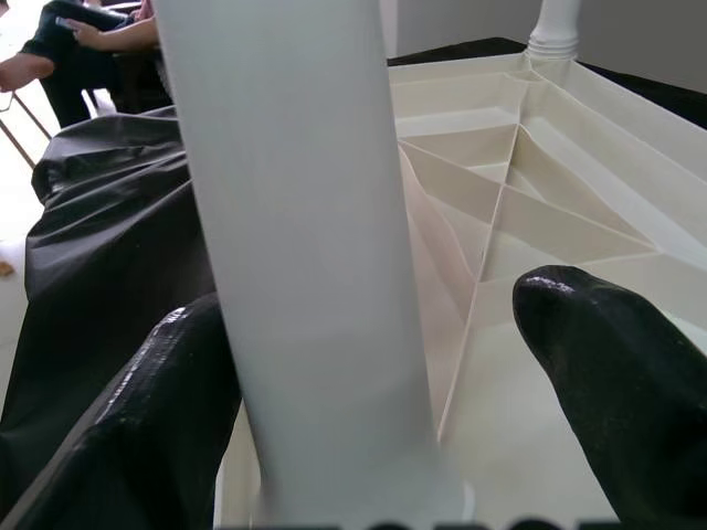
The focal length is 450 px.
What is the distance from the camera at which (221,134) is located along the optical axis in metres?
0.066

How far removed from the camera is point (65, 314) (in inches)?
9.89

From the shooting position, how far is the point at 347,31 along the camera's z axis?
68mm

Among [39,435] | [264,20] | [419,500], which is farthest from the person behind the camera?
[39,435]

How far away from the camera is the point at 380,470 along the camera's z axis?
81 mm

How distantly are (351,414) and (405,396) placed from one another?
0.042ft

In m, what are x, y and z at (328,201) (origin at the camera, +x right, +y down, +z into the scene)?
(-0.004, -0.009, 0.071)

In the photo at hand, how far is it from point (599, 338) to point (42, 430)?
226 mm

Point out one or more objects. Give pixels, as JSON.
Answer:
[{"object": "person", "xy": [90, 32]}]

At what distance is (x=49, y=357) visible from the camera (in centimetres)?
22.8

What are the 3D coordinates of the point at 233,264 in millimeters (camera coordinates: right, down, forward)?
(-19, 1, 71)

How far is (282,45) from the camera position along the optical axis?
2.54 inches

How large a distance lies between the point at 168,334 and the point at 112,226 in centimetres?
28.7

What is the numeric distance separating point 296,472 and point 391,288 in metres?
0.036

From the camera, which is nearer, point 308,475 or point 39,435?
point 308,475

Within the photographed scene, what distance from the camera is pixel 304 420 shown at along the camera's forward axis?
0.074m

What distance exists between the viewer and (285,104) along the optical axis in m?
0.066
